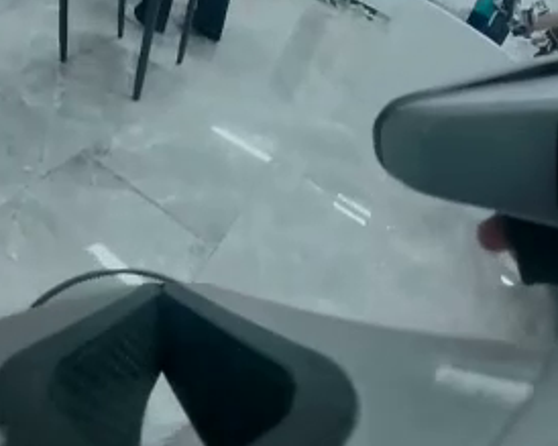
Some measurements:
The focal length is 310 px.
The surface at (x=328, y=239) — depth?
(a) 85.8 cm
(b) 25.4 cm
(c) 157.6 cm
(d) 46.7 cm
(a) 85.8 cm
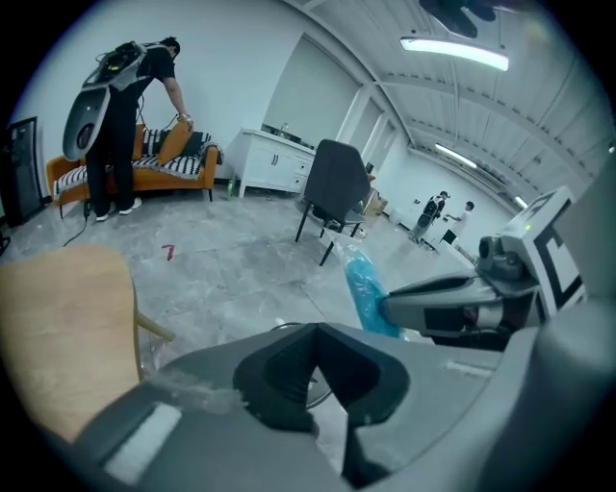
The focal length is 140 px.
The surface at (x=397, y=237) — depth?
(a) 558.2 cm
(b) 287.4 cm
(b) 287.4 cm
